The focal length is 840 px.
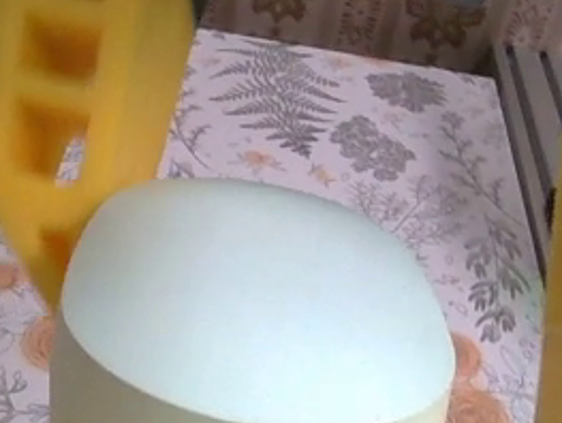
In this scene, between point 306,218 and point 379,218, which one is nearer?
point 306,218

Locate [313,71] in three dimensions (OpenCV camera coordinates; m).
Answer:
(0.024, -0.109, 0.646)

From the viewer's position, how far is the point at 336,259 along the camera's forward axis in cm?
8.4

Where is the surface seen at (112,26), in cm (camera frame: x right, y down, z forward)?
(-2.1, -2.2, 9.9)

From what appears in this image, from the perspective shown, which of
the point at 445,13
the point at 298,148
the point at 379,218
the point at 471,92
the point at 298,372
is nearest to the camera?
the point at 298,372

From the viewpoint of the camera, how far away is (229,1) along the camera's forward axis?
724 millimetres

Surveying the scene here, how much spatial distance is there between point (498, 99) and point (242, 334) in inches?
24.32

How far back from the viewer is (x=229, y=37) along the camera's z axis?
2.192 feet

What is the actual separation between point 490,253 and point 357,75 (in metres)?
0.205

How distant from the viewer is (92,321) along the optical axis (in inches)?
2.85

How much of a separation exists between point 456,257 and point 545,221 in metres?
0.079

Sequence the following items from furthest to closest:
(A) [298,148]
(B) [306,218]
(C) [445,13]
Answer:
(C) [445,13]
(A) [298,148]
(B) [306,218]

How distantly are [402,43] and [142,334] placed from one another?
27.35 inches

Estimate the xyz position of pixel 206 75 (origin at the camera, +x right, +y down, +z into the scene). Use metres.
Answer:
(-0.056, -0.102, 0.619)

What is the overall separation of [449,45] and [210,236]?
684 millimetres

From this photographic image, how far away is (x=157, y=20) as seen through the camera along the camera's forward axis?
0.112 m

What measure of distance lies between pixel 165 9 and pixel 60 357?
0.197 feet

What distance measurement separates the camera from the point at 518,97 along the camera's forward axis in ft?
2.168

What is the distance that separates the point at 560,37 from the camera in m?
0.722

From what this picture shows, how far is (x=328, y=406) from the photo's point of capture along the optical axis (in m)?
0.068

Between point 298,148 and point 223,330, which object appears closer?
point 223,330

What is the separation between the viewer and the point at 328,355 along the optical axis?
0.232 feet

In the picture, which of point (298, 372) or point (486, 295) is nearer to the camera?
point (298, 372)
